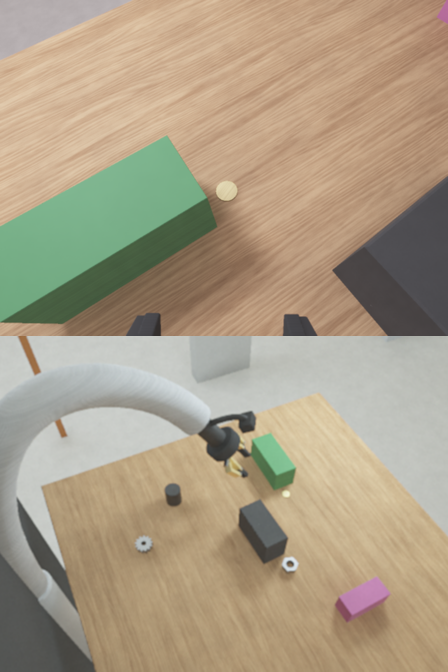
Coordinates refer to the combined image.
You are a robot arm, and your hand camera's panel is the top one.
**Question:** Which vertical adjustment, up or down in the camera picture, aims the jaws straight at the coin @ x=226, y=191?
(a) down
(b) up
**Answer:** (b)

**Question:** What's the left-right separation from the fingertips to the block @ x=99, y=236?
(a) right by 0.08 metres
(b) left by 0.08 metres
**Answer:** (b)

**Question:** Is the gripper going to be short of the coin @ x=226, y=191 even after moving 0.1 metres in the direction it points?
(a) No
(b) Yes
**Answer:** (b)

